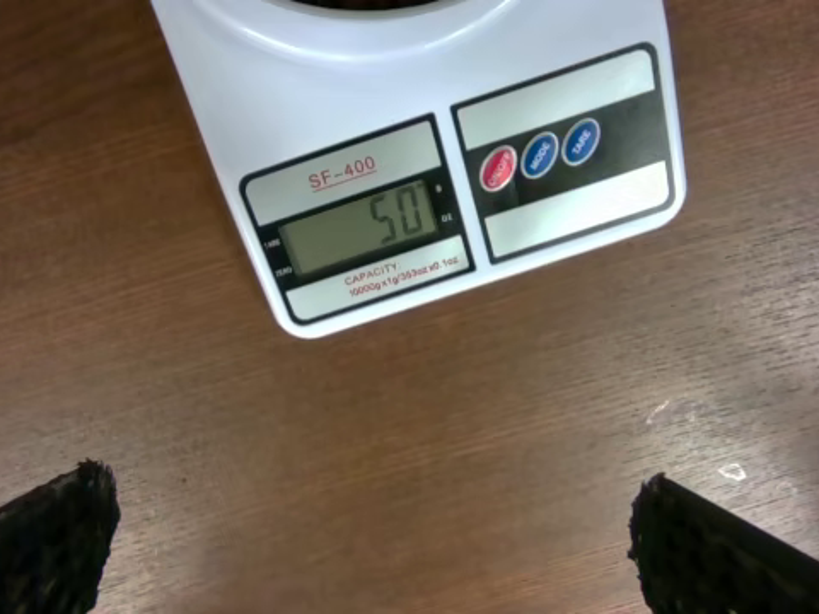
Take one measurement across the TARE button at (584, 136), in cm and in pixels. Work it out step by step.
True size ≈ 1.6 cm
Edges: (568, 162), (595, 121)
Size in pixels = √((595 − 568)² + (162 − 121)²) = 49 px
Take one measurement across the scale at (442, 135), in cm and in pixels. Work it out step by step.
True size ≈ 15.9 cm
Edges: (214, 168), (683, 168)
Size in pixels = 683 − 214 = 469 px
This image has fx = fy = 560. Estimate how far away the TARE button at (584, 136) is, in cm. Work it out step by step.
Depth = focal length × true size ÷ size in pixels = 560 × 1.6 ÷ 49 = 18.3 cm
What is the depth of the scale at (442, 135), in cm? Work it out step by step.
Depth = focal length × true size ÷ size in pixels = 560 × 15.9 ÷ 469 = 19.0 cm
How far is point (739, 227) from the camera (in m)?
0.212
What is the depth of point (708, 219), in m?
0.211
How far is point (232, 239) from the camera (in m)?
0.208
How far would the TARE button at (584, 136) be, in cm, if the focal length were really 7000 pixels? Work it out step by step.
Depth = focal length × true size ÷ size in pixels = 7000 × 1.6 ÷ 49 = 228.6 cm
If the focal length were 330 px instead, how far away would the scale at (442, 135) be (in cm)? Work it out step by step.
Depth = focal length × true size ÷ size in pixels = 330 × 15.9 ÷ 469 = 11.2 cm
